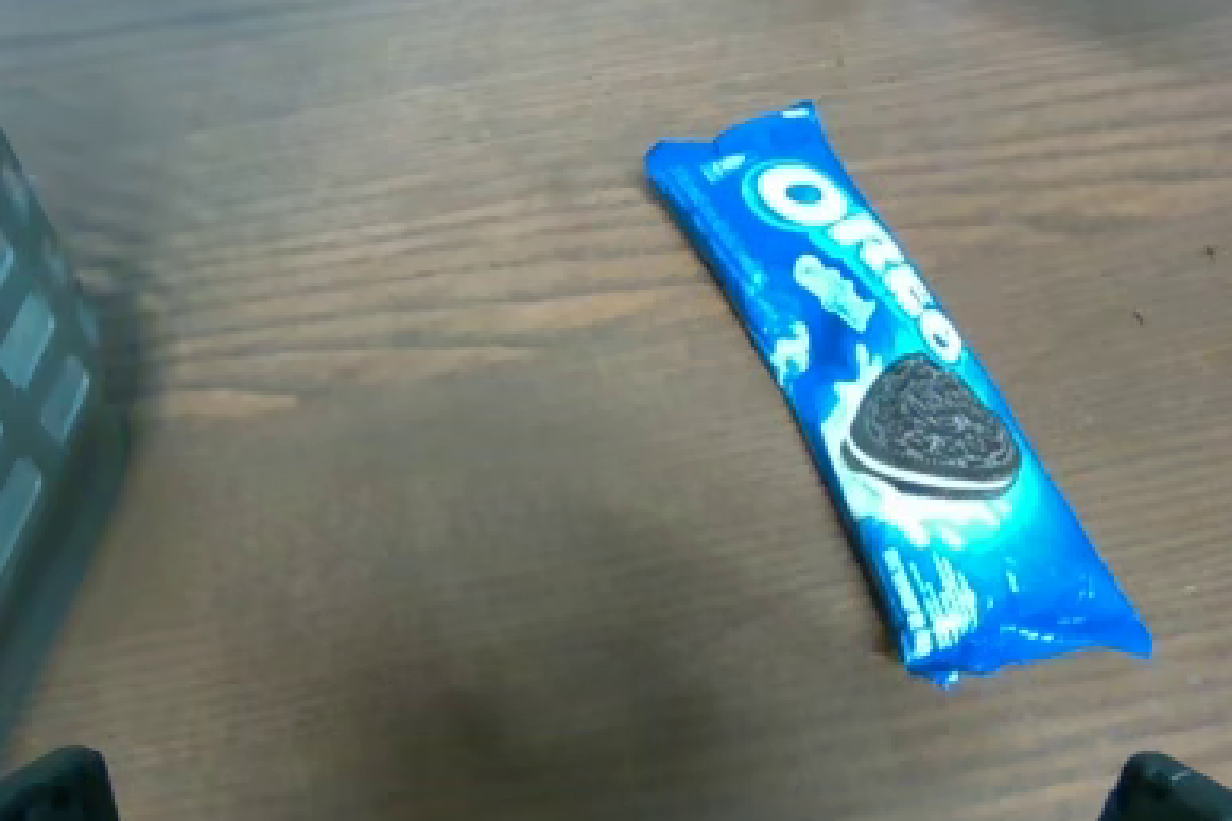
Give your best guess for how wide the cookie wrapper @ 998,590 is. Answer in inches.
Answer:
About 1.9 inches across.
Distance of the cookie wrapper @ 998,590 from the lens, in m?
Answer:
0.242 metres from the camera.
